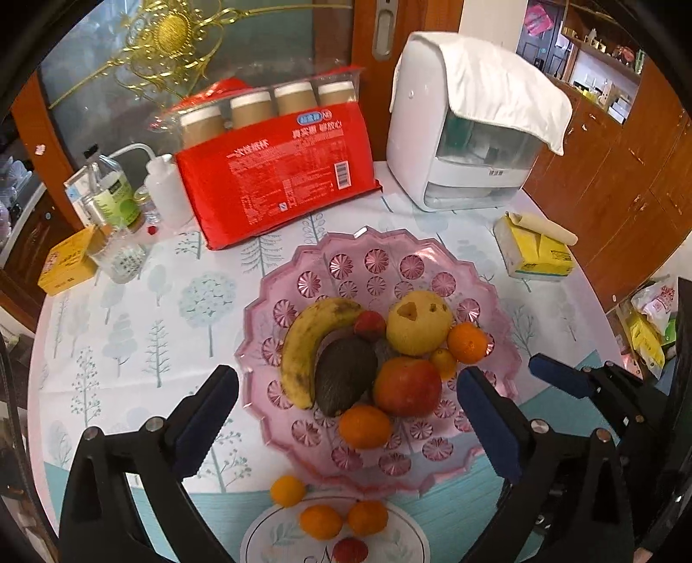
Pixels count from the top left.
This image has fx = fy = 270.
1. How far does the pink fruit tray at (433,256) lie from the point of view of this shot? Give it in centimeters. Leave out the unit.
30.0
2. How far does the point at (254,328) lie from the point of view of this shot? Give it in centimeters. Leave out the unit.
24.1
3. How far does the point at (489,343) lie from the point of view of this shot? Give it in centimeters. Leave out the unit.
25.5
